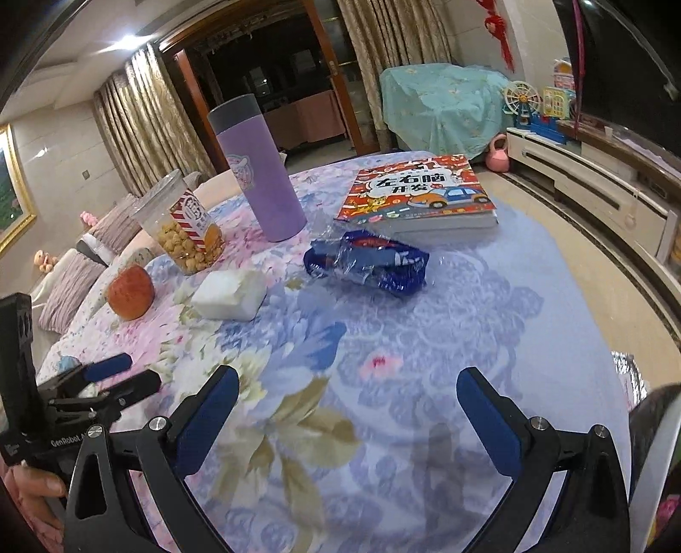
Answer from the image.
How far does pixel (412, 332) sit from pixel (232, 226) in meters? Roughly is fine. Number only.
Answer: 0.41
Between pixel (487, 121) and pixel (482, 485), what's closest to the camera?
Answer: pixel (482, 485)
How far from pixel (225, 92) is pixel (356, 426) in meters? Roughly is fine. Number only.
Answer: 3.79
depth from camera for pixel (232, 226)
Give it in meters. Roughly is fine. Number only.
Answer: 0.45
